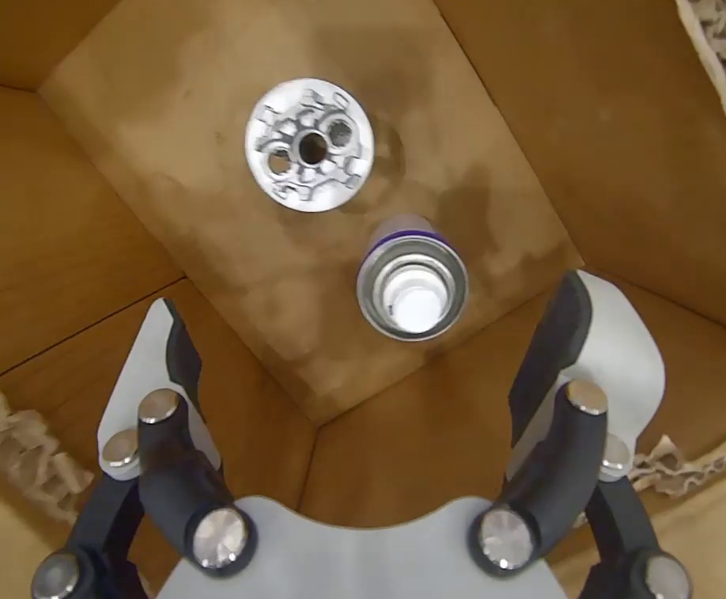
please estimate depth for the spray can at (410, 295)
I'd estimate 0.136m.
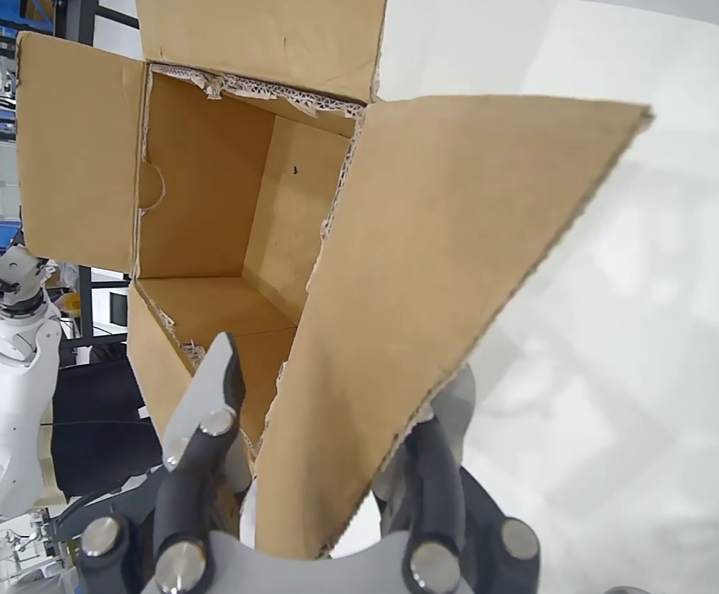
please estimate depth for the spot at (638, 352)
I'd estimate 0.219m.
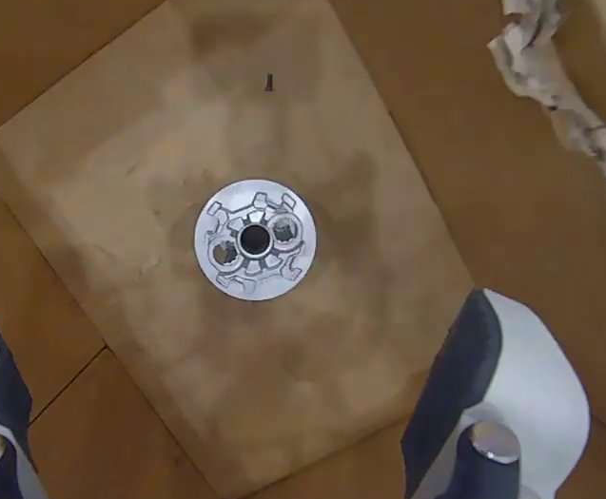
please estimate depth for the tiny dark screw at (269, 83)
I'd estimate 0.262m.
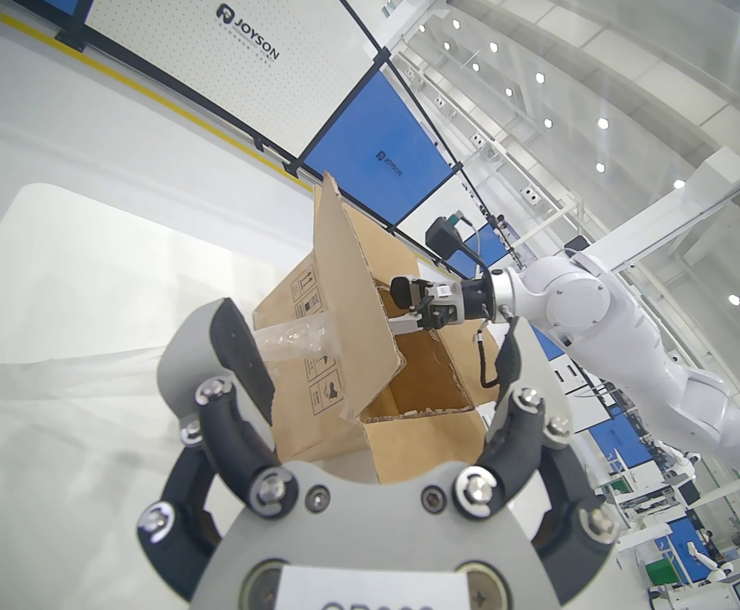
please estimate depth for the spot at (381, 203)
I'd estimate 2.946m.
